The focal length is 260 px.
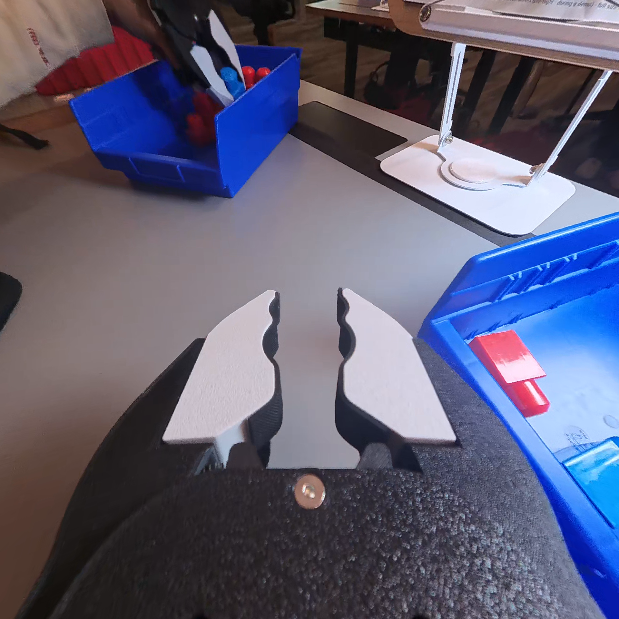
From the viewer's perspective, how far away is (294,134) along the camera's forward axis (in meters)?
0.47

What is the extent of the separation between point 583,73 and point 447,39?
342.6cm

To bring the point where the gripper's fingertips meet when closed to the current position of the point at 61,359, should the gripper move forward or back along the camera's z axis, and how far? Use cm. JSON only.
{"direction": "forward", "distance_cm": 9.3}

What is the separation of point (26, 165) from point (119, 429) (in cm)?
64.1

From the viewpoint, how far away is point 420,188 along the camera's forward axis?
359 millimetres

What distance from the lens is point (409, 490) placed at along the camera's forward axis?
0.163 ft

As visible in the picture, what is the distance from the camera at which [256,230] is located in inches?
12.96

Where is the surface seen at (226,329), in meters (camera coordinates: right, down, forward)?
(-0.032, 0.008, 0.098)

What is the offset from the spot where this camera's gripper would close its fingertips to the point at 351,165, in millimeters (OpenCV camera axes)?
(67, -218, 264)

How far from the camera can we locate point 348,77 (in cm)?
208.1

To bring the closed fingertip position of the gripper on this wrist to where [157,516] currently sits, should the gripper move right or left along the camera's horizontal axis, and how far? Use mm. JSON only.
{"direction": "left", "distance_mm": 27}

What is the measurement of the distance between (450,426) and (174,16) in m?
0.49

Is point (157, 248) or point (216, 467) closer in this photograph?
point (216, 467)

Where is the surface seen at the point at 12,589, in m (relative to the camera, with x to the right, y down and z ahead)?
(-0.176, 0.166, 0.154)

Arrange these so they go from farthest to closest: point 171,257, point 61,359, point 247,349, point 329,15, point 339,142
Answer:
point 329,15 → point 339,142 → point 171,257 → point 61,359 → point 247,349

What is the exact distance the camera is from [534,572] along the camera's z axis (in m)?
0.04

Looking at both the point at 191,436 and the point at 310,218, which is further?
the point at 310,218

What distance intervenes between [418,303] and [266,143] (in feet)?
1.13

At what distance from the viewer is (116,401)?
21.4 centimetres

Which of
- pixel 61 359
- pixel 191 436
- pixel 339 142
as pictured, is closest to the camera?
pixel 191 436

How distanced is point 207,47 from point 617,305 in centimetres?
58.1

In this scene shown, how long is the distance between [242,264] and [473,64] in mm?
3249

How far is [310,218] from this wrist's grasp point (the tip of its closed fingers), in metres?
0.22

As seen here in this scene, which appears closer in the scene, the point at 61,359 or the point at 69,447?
the point at 69,447

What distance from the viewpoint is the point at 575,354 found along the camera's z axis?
21.9 cm

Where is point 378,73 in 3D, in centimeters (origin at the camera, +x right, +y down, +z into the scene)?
(47.7, -161.7, 178.3)

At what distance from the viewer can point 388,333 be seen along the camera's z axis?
0.10m
